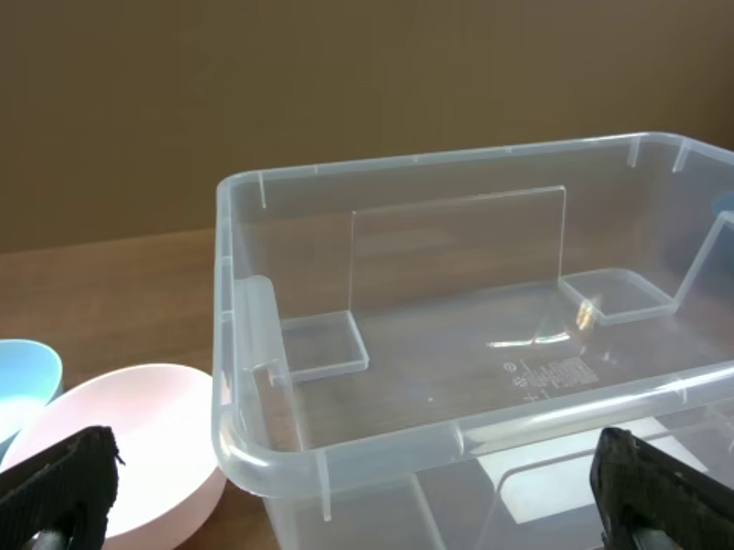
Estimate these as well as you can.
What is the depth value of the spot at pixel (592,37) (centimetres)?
The spot at pixel (592,37) sits about 59.7cm away.
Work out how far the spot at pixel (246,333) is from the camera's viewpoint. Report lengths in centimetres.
22.5cm.
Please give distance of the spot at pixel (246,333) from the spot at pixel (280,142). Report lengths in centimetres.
That's roughly 39.4cm.
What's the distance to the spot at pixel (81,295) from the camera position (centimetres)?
Roughly 48.2cm.
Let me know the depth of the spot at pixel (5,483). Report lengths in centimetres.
It's about 6.8cm away.
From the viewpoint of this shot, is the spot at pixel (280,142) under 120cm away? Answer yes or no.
yes
